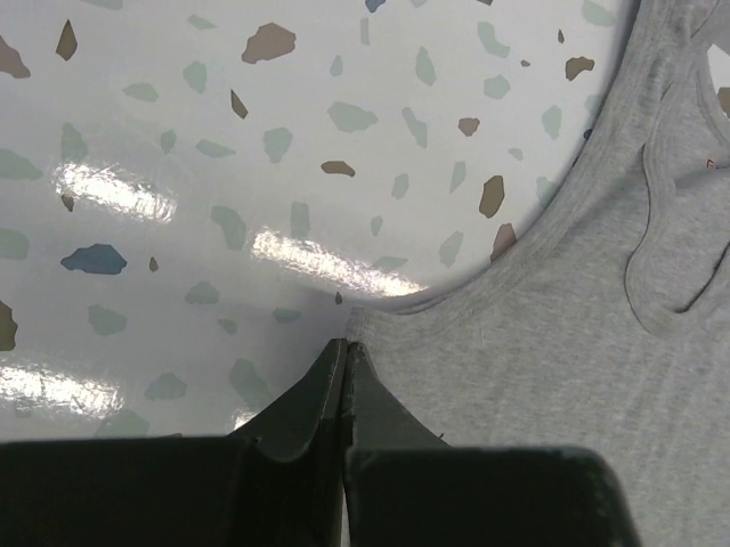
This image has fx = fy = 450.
The actual distance between point x=633, y=117 and point x=32, y=397 is close to 11.7 inches.
Point x=30, y=274 lies at roughly 5.9 inches from the camera.
Point x=187, y=60 is at a depth of 6.3 inches.
Looking through the camera, point x=421, y=267 is about 7.8 inches away.
Depth-wise, of point x=633, y=117 and point x=391, y=57, the nearer is point x=391, y=57.
Ranking point x=642, y=192 and point x=32, y=397 by depth, the farther comes out as point x=642, y=192.
The segment joining point x=30, y=274 and point x=187, y=60 has a length of 3.7 inches.
The vector from point x=391, y=57 to point x=421, y=267 has a length of 3.5 inches.
